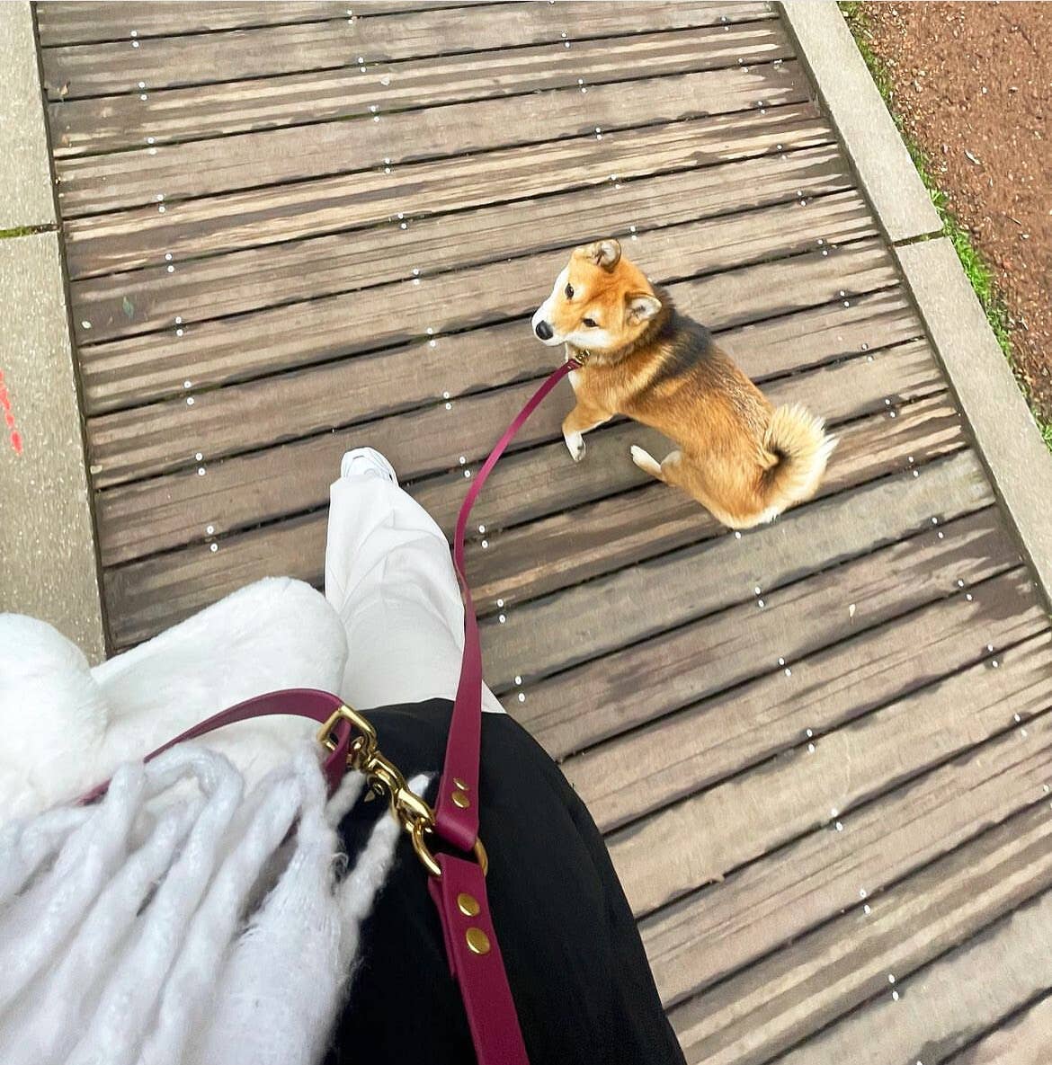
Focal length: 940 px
The shiba inu dog sits 126 cm from the camera.
Depth comparison of the white trousers and the leash handle near (266, 709): the farther is the white trousers.
For the spot at pixel (105, 105) versus the spot at pixel (280, 625), closer to the camera is the spot at pixel (280, 625).
In camera coordinates, the spot at pixel (403, 881) has a depth of 63 cm.
The actual distance between the leash handle near (266, 709) and the shiba inu dog near (676, 393) is close to 79 cm.
The white trousers near (394, 597) lies at a distance from the spot at pixel (105, 105) of about 97 cm.
The z-distance from the camera to the spot at pixel (741, 58) is 169 cm.
The 3D distance between the spot at pixel (741, 58) and the spot at pixel (403, 881) comes to 159 cm.
